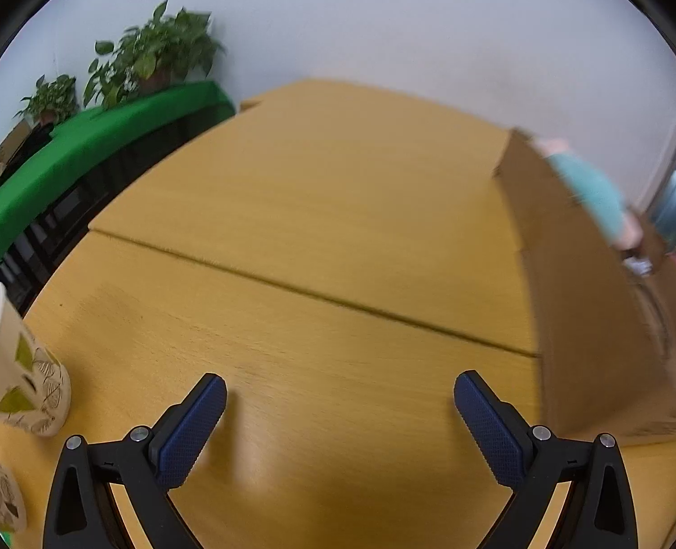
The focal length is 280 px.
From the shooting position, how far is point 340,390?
0.112 m

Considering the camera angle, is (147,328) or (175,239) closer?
(147,328)

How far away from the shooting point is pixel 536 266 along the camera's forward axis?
163 millimetres

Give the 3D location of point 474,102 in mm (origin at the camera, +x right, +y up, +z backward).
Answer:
(401, 519, -627)

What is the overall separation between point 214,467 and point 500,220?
0.879 feet

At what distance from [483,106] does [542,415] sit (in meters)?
0.845

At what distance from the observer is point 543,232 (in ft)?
0.535

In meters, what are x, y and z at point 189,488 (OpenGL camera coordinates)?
(-0.062, -0.087, -0.075)

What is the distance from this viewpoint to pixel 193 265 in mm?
150

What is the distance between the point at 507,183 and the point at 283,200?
0.233 m

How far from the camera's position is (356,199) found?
7.98 inches

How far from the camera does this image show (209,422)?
0.083 meters

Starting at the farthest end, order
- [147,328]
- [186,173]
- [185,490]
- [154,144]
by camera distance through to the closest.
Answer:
1. [154,144]
2. [186,173]
3. [147,328]
4. [185,490]

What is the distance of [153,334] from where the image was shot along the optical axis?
118mm

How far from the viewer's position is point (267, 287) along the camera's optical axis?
0.144m

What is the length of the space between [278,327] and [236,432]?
0.055 metres

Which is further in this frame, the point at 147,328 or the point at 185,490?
the point at 147,328

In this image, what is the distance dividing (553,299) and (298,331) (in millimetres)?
156

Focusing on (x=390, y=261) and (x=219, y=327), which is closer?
(x=219, y=327)

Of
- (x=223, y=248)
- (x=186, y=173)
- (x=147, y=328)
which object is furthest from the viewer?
(x=186, y=173)

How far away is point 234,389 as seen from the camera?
10.8 centimetres

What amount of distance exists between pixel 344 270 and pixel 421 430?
0.094 meters

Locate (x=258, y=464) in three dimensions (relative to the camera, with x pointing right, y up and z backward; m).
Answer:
(-0.033, -0.076, -0.088)
